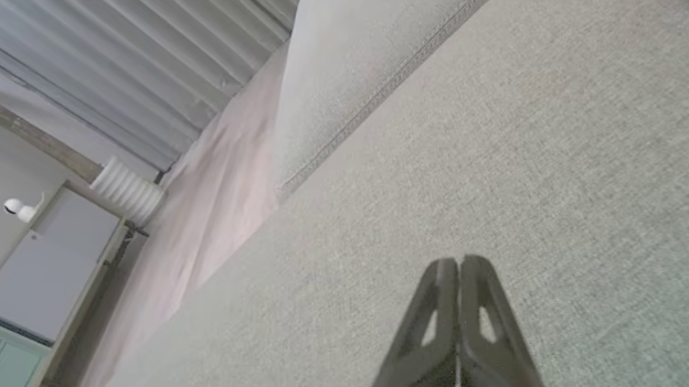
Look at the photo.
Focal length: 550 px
What is the distance between the camera and the spot at pixel (177, 272)? Use a full sentence.
Answer:
From the viewpoint of this photo, the spot at pixel (177, 272) is 87.1 inches away.
Camera-wise, the spot at pixel (576, 355) or the spot at pixel (459, 75), which is closer? Use a full sentence.
Answer:
Of the spot at pixel (459, 75) and the spot at pixel (576, 355), the one nearer the lens is the spot at pixel (576, 355).
depth of the spot at pixel (624, 195) relative to the spot at pixel (682, 282), how much more
Use a full sentence.
Answer:
In this image, the spot at pixel (624, 195) is behind the spot at pixel (682, 282) by roughly 1.2 inches.
farther from camera: the spot at pixel (202, 11) than the spot at pixel (129, 278)?
Answer:
yep
